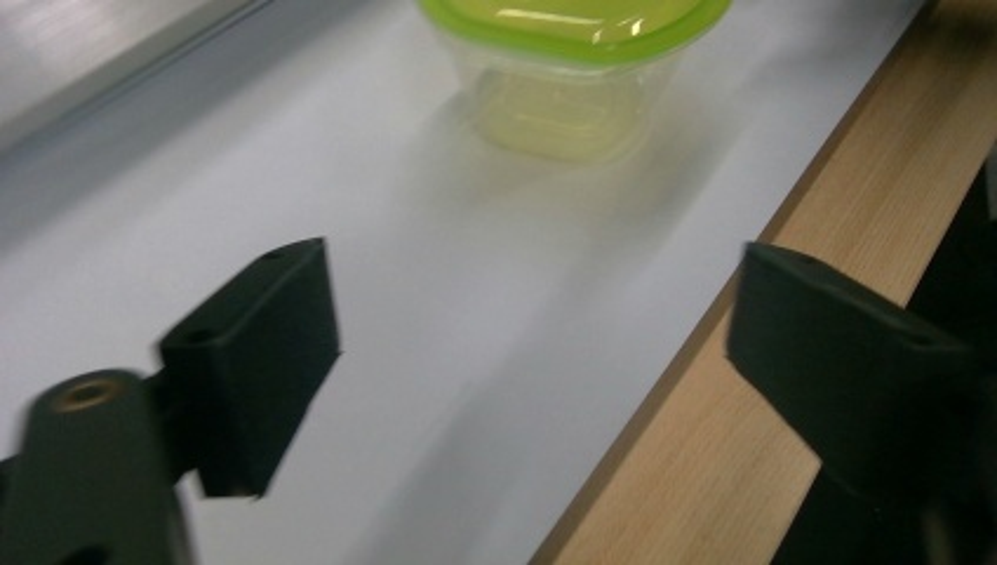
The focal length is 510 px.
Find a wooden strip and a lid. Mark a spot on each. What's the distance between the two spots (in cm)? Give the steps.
Wooden strip: at (690, 497), depth ~ 15.3 cm
Lid: at (603, 31), depth ~ 14.2 cm
Difference across the image ~ 13.8 cm
Depth difference = 15.3 - 14.2 = 1.1 cm
Distance = sqrt(difference across the image**2 + depth difference**2) = sqrt(13.8**2 + 1.1**2) = 13.8 cm
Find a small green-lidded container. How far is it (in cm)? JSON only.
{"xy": [565, 62], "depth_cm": 14.5}
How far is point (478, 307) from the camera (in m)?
0.173
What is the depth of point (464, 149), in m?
0.206
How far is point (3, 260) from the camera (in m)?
0.186
